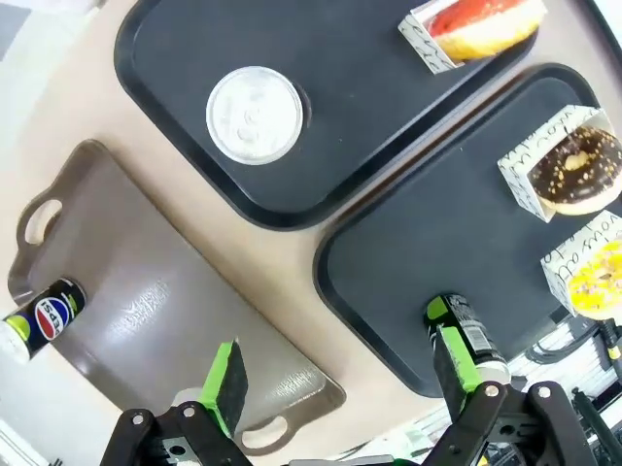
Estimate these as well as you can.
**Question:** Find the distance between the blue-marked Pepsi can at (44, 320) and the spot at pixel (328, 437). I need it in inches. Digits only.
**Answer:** 15.1

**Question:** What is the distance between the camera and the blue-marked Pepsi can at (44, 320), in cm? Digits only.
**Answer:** 27.9

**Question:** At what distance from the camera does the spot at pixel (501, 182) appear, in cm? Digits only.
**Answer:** 29.3

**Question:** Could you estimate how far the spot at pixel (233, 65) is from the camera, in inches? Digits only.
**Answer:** 10.2

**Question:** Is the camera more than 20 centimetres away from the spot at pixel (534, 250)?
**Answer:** yes

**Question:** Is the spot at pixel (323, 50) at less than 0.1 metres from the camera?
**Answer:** no

